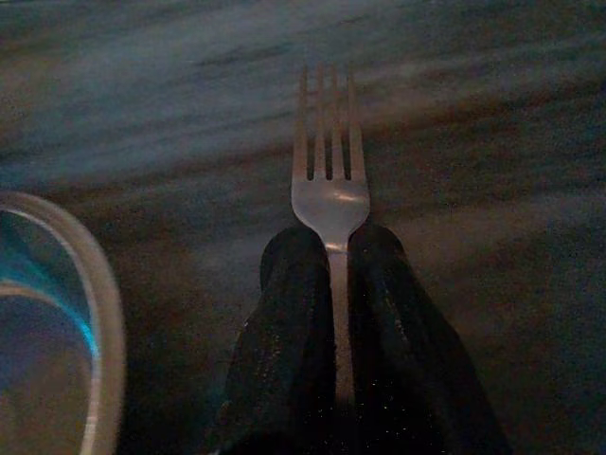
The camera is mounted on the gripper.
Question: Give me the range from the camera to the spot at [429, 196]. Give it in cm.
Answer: 11.6 cm.

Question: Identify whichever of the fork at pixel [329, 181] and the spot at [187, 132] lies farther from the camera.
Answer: The spot at [187, 132].

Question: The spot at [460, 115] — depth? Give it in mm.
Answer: 128 mm.

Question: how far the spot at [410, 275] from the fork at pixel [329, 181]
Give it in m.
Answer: 0.051 m.

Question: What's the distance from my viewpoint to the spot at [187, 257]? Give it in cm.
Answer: 11.7 cm.

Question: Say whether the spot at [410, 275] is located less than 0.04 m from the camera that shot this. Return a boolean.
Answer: False

